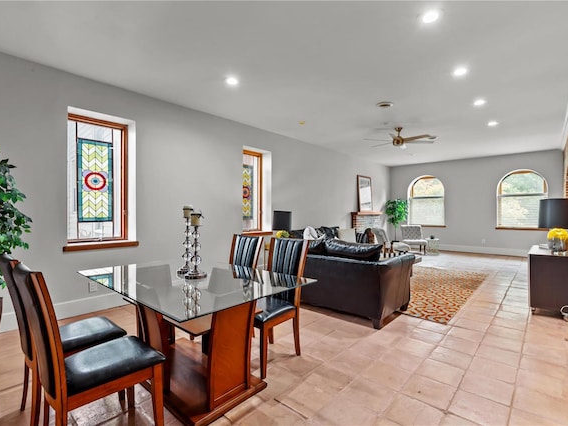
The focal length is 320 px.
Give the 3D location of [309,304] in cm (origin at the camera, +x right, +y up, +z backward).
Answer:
(32, -115, -396)

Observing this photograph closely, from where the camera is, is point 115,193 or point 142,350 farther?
point 115,193

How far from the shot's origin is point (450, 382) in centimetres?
218

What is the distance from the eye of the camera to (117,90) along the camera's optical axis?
3.90m

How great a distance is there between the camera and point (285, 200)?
20.5ft

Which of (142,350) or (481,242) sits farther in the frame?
(481,242)

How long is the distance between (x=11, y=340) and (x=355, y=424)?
311 cm

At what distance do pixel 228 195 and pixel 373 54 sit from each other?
118 inches

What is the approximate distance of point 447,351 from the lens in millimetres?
2655

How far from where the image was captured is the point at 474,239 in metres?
8.44

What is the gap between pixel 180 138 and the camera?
451 cm

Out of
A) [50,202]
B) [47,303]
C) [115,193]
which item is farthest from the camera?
[115,193]

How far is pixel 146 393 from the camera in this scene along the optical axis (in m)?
2.11

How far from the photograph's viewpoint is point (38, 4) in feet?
7.84

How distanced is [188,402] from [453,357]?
6.76 feet

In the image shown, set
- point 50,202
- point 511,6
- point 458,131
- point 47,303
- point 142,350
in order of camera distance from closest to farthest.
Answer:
1. point 47,303
2. point 142,350
3. point 511,6
4. point 50,202
5. point 458,131

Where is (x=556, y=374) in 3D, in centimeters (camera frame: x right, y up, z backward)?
(201, -119, -226)

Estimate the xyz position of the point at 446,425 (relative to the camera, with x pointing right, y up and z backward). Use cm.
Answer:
(91, -119, -174)

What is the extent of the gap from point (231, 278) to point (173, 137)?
2800mm

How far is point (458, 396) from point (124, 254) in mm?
3725

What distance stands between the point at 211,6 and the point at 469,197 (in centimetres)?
841

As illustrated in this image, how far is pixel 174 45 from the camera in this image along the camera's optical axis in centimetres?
290

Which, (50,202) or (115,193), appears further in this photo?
(115,193)
